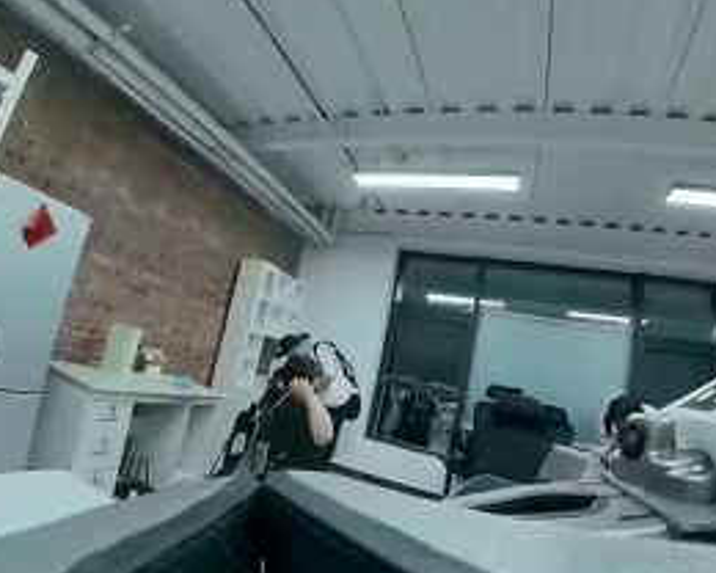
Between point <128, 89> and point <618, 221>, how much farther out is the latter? 1.87 m
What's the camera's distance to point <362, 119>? 3.00 m
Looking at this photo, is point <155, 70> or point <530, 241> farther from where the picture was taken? Point <530, 241>
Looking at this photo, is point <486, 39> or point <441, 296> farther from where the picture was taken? Point <441, 296>
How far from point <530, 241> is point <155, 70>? 3.92 m
